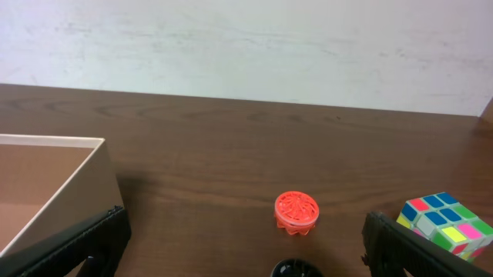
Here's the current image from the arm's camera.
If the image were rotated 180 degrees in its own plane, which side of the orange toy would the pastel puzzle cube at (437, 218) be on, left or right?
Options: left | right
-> left
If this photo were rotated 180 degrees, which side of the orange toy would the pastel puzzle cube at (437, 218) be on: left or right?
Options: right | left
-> left
